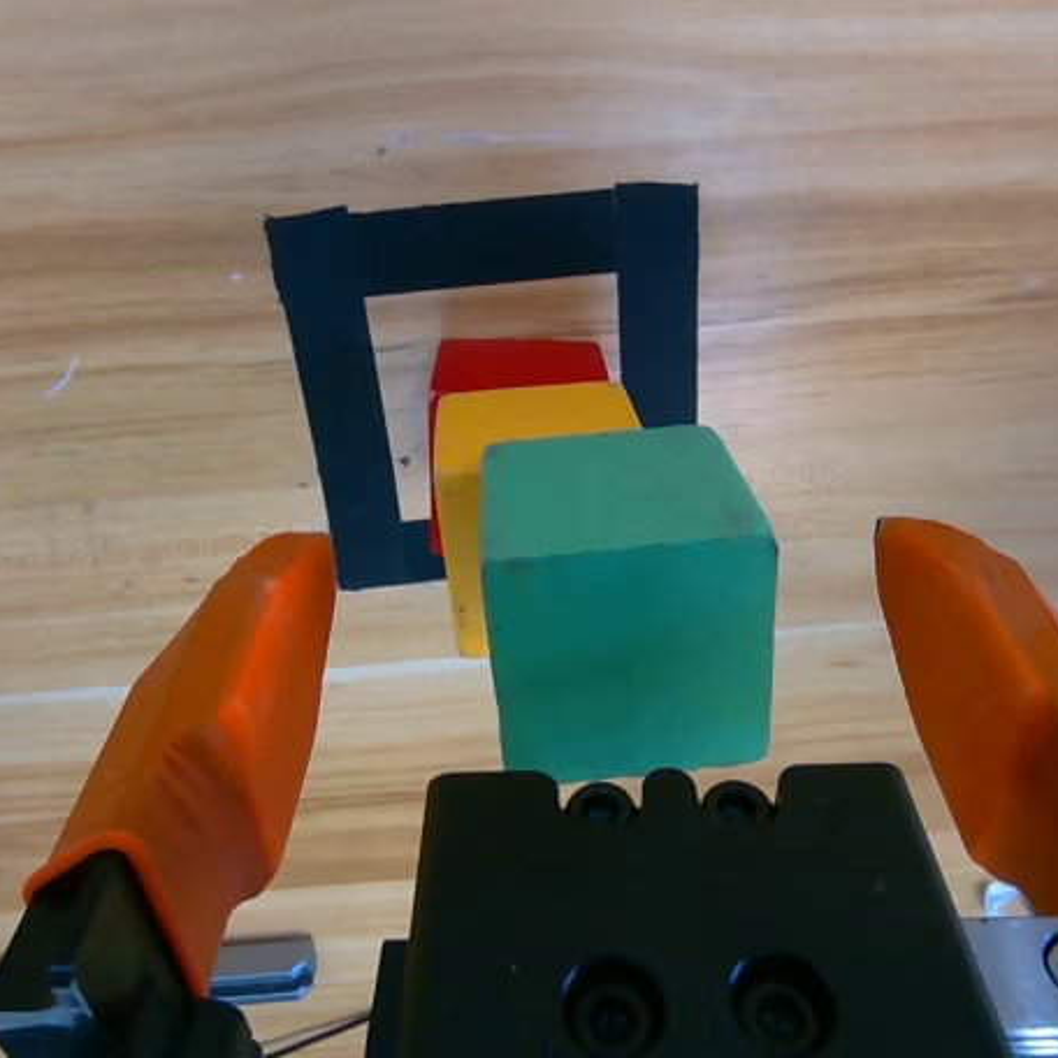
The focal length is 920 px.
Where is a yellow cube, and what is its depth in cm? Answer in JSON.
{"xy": [476, 421], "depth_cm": 18.0}
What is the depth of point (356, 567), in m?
0.26
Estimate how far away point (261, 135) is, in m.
0.21
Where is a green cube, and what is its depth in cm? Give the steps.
Pixel: (627, 541)
Edges: (488, 617), (775, 589)
Apparent span = sqrt((775 - 488)^2 + (617 - 589)^2) = 288 px
True span: about 3.7 cm
Depth = focal length * true span / apparent span = 920 * 3.7 / 288 = 11.8 cm
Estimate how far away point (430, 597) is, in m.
0.26
